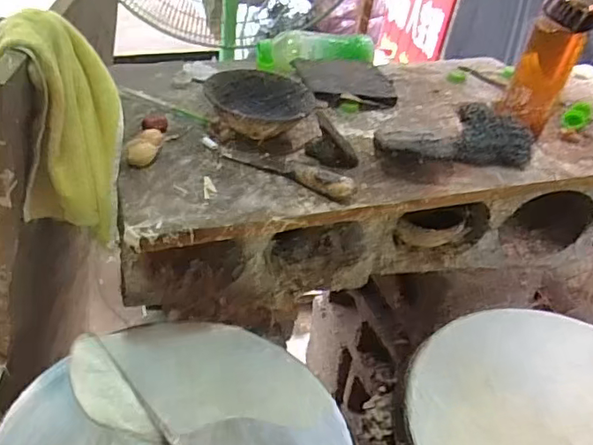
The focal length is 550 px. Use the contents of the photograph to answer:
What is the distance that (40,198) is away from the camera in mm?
615

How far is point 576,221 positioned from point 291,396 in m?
0.562

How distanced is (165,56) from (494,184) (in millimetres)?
1096

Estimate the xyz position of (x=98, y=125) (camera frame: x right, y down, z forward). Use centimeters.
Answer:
(-22.8, -11.1, 61.9)

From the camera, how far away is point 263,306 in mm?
809

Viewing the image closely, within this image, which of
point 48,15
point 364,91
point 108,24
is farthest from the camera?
point 108,24

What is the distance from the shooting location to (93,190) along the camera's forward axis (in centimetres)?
62.8

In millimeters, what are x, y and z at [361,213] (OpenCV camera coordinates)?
(76, -11, 657)

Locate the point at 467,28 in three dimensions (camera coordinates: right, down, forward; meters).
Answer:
(0.643, -0.732, 2.122)

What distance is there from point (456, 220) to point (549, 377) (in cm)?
27.2

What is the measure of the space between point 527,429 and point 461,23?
1857mm

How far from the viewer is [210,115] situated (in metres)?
0.763

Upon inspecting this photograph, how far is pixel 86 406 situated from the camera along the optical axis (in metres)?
0.571

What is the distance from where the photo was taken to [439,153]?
0.690 m

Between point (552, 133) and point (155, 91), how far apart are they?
607 mm

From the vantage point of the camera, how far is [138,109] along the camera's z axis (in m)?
0.766

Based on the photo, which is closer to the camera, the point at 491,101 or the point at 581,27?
the point at 581,27

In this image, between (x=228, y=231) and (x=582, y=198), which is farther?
(x=582, y=198)

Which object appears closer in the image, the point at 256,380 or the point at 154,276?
the point at 256,380

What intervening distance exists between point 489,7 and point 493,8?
0.020m

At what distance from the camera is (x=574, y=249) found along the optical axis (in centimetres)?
91.1

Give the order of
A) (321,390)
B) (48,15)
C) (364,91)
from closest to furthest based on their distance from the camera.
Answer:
(48,15)
(321,390)
(364,91)

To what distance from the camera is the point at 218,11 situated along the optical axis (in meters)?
1.247
